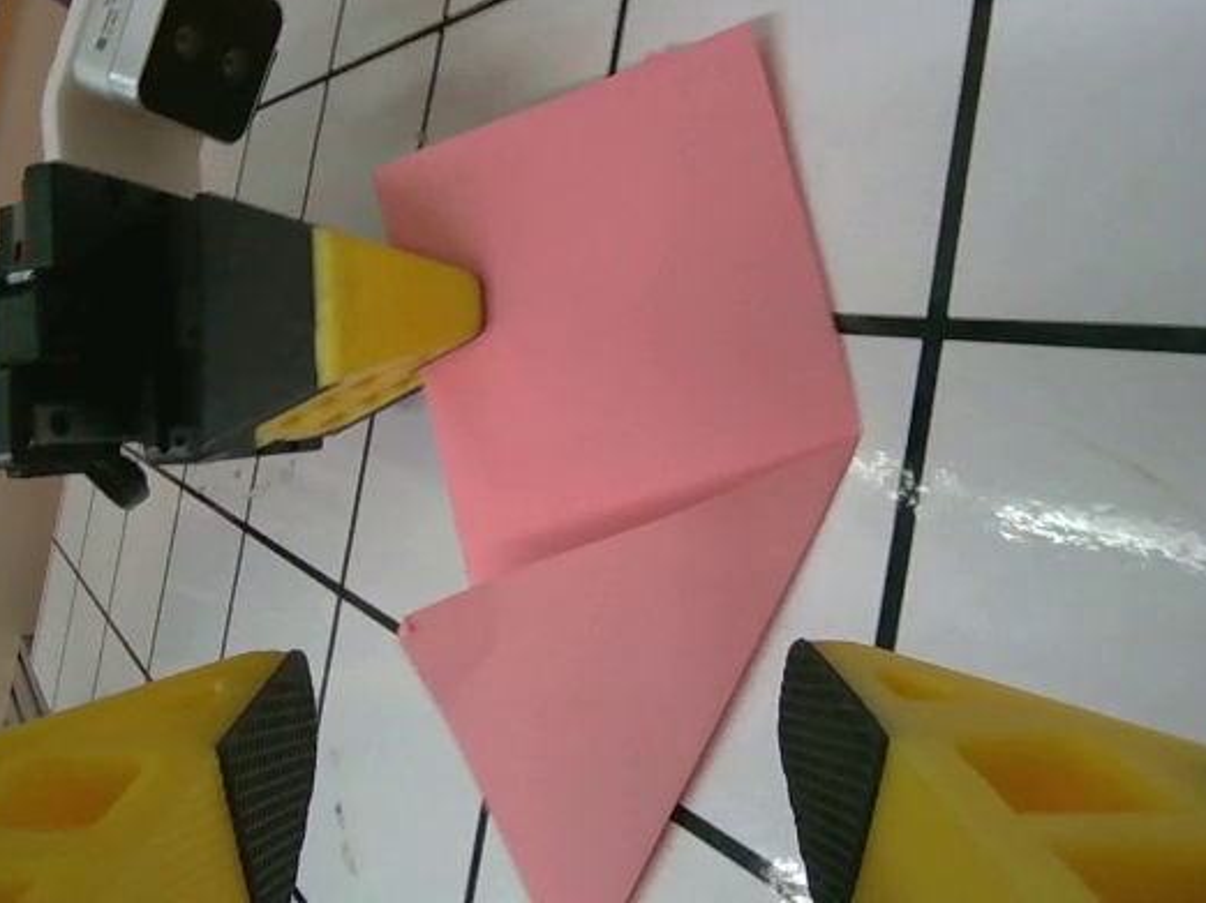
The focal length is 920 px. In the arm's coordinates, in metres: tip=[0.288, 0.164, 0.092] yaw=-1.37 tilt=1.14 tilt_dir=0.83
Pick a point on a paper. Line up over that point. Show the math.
Paper: pixel (645, 372)
Spot straight below the gripper: (967, 691)
Offset right in the image ≈ -0.054 m
Offset up in the image ≈ 0.066 m
Image right, in the arm's axes = (cos(yaw), sin(yaw)) = (cos(-1.37), sin(-1.37)) = (0.199, -0.980)
Image up, in the arm's axes = (-sin(yaw), cos(yaw)) = (0.980, 0.199)
Move = offset right × image right + offset up × image up = -0.054 × (0.199, -0.980) + 0.066 × (0.980, 0.199) = (0.054, 0.066) m
Target = tip + move = (0.288, 0.164) + (0.054, 0.066) = (0.342, 0.230) m
Distance to move = √(0.054² + 0.066²) = 0.085 m
Lined up to begin with (within 0.02 m)? 0.085 ≥ 0.02, so no
